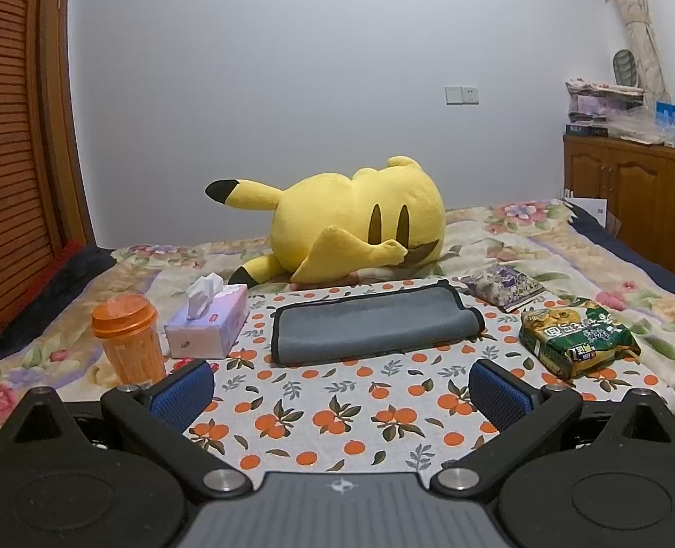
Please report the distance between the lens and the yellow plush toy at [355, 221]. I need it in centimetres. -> roughly 83.1 cm
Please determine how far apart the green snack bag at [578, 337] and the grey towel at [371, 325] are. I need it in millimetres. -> roughly 299 mm
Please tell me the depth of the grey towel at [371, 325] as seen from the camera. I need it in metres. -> roughly 0.590 m
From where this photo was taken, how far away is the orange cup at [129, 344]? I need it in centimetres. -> roughly 39.8 cm
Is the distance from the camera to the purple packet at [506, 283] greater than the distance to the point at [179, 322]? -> yes
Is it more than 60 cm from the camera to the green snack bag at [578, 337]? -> no
